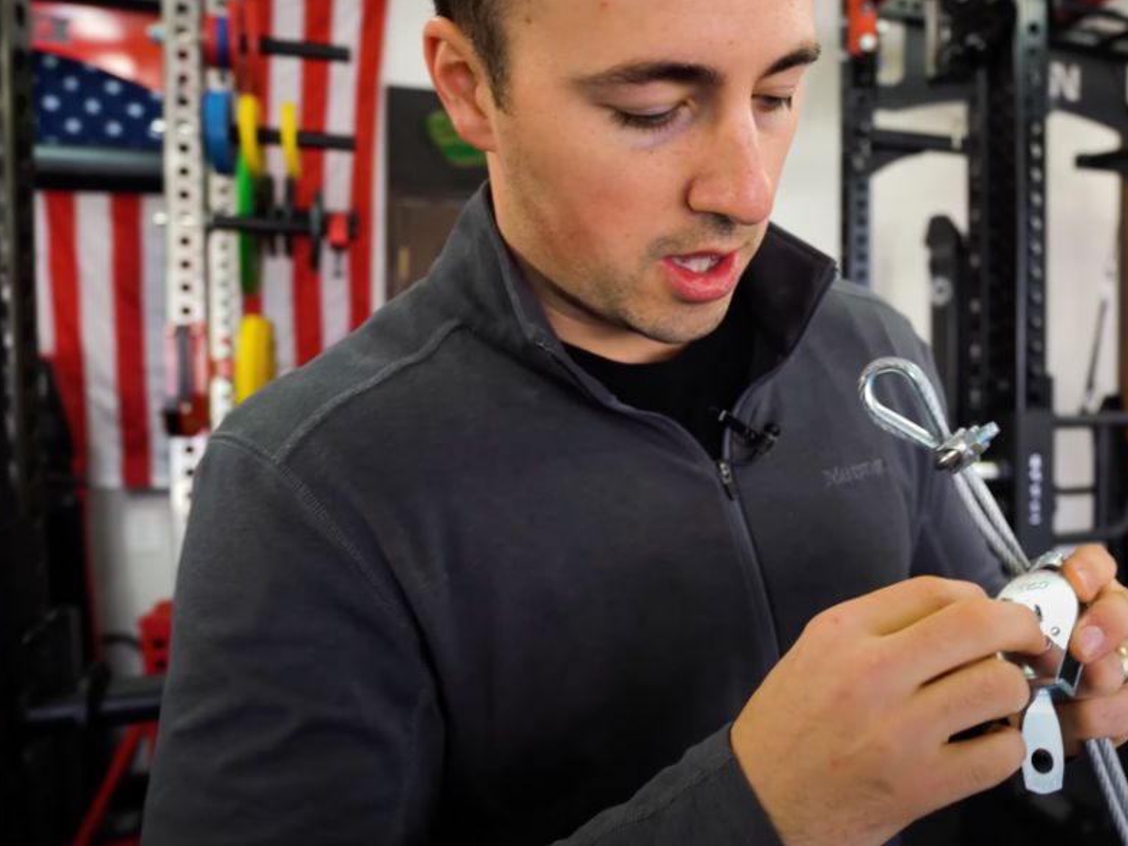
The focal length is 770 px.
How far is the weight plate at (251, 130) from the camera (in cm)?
182.3
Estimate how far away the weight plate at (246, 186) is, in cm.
191.1
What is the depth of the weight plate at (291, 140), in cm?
185.8
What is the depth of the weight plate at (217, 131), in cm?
180.4
